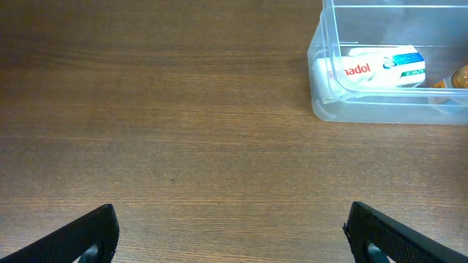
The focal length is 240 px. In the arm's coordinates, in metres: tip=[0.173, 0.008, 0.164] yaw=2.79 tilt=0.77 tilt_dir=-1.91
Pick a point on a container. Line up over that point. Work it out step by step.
Container: pixel (423, 24)
Spot straight below the gripper: (234, 212)
Error right in the image ≈ 0.252 m
Error up in the image ≈ 0.244 m
Image right, in the arm's axes = (cos(yaw), sin(yaw)) = (cos(2.79), sin(2.79)) = (-0.939, 0.344)
Image up, in the arm's axes = (-sin(yaw), cos(yaw)) = (-0.344, -0.939)
Move = error right × image right + error up × image up = 0.252 × (-0.939, 0.344) + 0.244 × (-0.344, -0.939) = (-0.321, -0.142) m
Target = tip + move = (0.173, 0.008) + (-0.321, -0.142) = (-0.148, -0.134) m
Length of the move = √((-0.321)² + (-0.142)²) = 0.351 m
Lined up before the move (within 0.02 m)? 0.351 ≥ 0.02, so no
